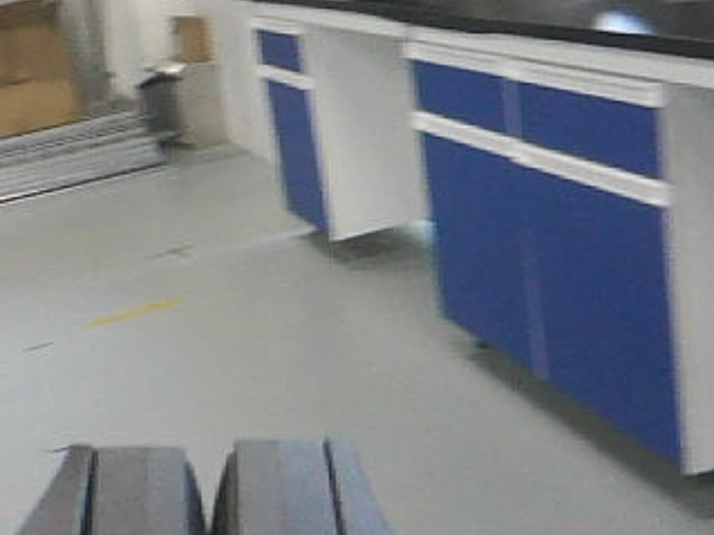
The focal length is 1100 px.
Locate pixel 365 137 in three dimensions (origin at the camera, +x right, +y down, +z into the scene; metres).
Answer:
(0.023, -0.345, 2.956)

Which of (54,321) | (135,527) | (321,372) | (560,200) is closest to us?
(135,527)

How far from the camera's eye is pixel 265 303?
286.7 centimetres

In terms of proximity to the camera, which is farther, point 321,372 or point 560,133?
point 321,372

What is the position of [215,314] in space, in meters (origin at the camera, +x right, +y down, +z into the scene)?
(-0.361, 0.122, 2.833)

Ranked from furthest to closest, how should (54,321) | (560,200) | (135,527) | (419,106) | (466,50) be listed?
(54,321), (419,106), (466,50), (560,200), (135,527)

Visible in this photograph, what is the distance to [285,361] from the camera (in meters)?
2.514

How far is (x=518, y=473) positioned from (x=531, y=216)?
447 mm

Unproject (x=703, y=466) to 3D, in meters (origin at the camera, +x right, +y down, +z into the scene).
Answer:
(0.516, 0.299, 1.776)

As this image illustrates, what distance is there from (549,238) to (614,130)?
31.4 cm

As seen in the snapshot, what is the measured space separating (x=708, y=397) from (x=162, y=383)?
1.204m

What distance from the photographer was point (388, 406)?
226.1 cm

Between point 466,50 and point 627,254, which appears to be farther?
point 466,50

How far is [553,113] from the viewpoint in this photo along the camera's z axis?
1815mm

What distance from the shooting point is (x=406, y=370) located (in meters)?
2.409

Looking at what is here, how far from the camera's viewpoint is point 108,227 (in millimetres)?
3702

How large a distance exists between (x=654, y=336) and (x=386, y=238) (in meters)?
1.514

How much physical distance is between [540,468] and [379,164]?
1205 millimetres

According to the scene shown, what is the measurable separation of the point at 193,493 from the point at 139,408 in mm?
2297

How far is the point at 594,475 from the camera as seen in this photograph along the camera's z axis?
6.415 ft

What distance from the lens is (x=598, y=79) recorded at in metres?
1.682

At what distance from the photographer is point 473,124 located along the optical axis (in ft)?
6.867

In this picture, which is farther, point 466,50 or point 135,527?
point 466,50
